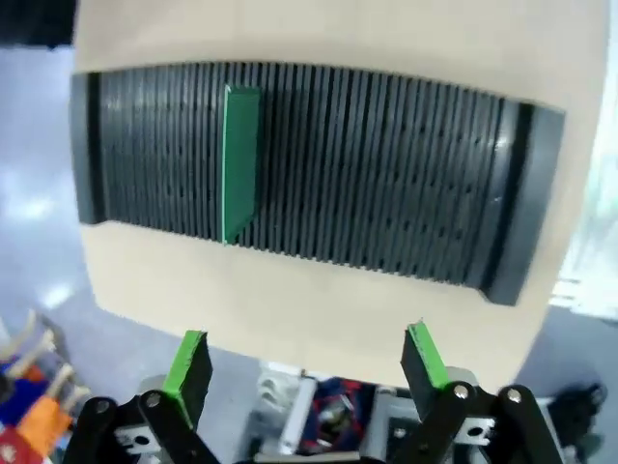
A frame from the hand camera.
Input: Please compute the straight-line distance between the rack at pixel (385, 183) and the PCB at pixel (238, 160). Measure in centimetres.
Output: about 12.3 centimeters
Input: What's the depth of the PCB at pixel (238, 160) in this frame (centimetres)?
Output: about 27.0 centimeters
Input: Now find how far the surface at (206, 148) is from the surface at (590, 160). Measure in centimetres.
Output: about 37.1 centimeters
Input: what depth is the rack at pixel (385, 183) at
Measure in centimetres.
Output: about 29.1 centimeters
